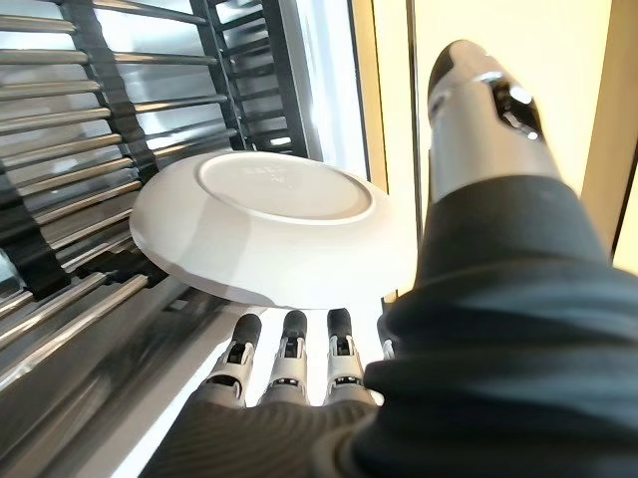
At what distance from the camera does the point at (58, 158) appear? Answer in a sentence.
Answer:
The point at (58, 158) has a depth from the camera of 17.3 centimeters.
Depth to the point at (21, 251), please. Answer in a sentence.
Answer:
Measured from the camera, the point at (21, 251) is 15.4 centimeters away.
distance from camera to the point at (43, 208)? Answer in a sentence.
Answer:
The estimated depth of the point at (43, 208) from the camera is 16.5 centimeters.
Distance from the point at (43, 208) to the point at (543, 81)? Answer in a sentence.
Answer:
Between the point at (543, 81) and the point at (43, 208), the distance is 46.1 centimeters.
